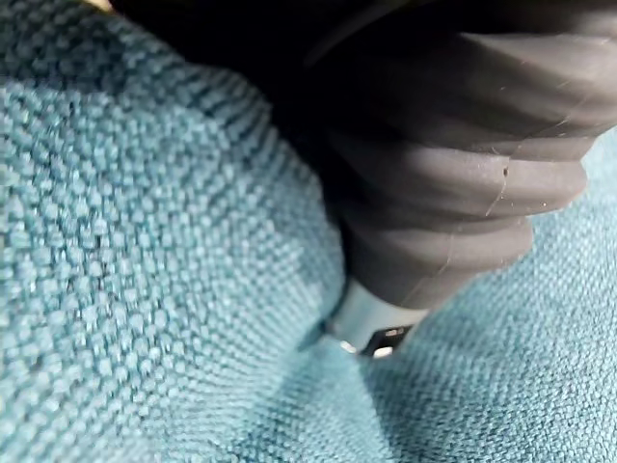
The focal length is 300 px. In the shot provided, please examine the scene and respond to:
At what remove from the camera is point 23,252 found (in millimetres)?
74

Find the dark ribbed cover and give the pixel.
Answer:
[453,164]

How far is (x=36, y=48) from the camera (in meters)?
0.079

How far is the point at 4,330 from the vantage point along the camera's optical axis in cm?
7.2

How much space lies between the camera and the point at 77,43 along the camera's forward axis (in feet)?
0.274

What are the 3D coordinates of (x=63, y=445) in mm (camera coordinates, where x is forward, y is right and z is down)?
(78, -66, 51)

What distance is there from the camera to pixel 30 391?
7.4 cm

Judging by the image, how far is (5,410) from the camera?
0.231ft

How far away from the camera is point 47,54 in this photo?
0.080 m

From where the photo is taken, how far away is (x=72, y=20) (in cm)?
8.4

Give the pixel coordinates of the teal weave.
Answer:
(154, 289)
